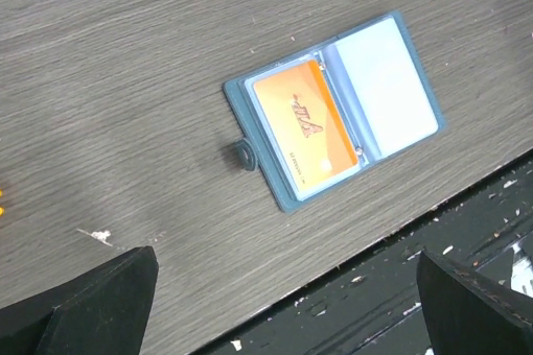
Question: In a smallest-to-largest lineup, would putting the card holder located at 334,105 before the orange-gold card located at 292,92 be a mistake?
Answer: yes

Question: If a gripper is opened to exactly fit the orange-gold card located at 292,92 and then used on the card holder located at 334,105, would the opening be too wide or too narrow?
Answer: too narrow

